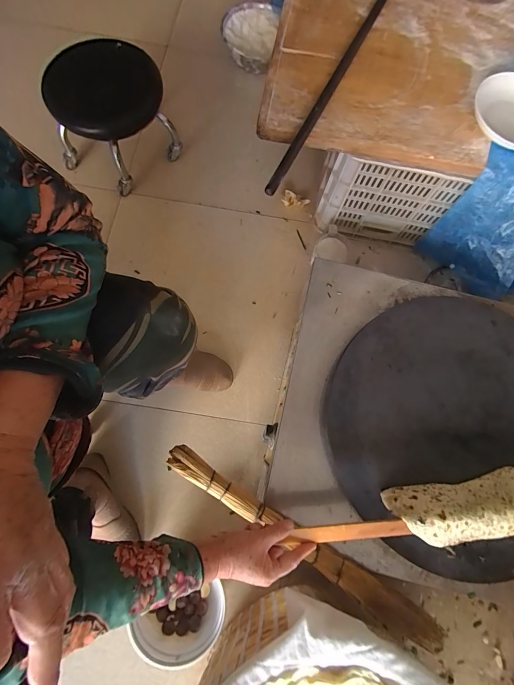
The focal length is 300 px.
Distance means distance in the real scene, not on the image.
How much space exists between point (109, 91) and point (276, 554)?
1133 mm

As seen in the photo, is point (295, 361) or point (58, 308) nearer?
point (58, 308)

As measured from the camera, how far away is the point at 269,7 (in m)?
1.058

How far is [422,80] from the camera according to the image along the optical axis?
65.6cm

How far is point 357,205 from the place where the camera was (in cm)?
78.8

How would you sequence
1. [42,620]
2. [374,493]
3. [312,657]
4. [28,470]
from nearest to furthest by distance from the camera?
[42,620] → [28,470] → [312,657] → [374,493]

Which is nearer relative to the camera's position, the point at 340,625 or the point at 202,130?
the point at 340,625

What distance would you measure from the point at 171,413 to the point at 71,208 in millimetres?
576

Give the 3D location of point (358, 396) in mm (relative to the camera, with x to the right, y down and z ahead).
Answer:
(193, 103, 578)

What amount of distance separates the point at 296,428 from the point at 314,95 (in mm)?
688

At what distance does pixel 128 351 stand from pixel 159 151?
0.878 m

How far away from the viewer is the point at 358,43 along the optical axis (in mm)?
631

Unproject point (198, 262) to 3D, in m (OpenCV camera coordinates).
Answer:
(-0.169, -0.231, 0.873)

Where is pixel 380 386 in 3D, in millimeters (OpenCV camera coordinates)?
(239, 85, 586)

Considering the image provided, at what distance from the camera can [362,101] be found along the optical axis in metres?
0.638

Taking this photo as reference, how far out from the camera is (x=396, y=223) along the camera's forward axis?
0.814 metres

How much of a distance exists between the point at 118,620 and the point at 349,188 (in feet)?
2.845

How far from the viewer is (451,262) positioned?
32.53 inches

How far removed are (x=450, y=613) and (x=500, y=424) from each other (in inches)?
18.67

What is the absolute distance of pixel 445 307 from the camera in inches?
25.08

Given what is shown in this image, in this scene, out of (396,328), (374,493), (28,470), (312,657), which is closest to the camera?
(28,470)

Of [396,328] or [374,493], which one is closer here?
[374,493]

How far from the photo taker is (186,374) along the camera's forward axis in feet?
2.350
